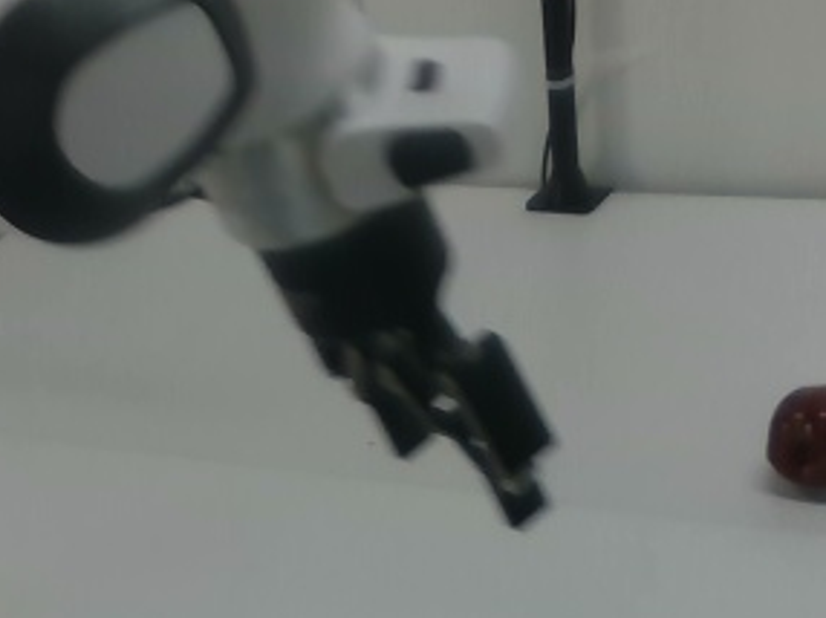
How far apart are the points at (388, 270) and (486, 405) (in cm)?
6.8
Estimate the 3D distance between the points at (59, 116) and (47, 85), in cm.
1.1
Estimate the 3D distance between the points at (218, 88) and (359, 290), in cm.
12.3
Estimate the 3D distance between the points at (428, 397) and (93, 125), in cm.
21.6
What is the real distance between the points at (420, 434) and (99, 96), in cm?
30.8
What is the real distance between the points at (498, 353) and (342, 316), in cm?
6.5
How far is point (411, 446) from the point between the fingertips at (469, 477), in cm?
4.4
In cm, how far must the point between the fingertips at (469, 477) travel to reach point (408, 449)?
4.4
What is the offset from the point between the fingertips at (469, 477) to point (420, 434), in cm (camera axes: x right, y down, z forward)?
-2.1, -2.3, 3.2
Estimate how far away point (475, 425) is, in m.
0.72
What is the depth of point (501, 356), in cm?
70.7
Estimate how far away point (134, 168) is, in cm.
59.6
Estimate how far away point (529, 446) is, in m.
0.73
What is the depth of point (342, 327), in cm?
71.8
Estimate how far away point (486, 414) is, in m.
0.71
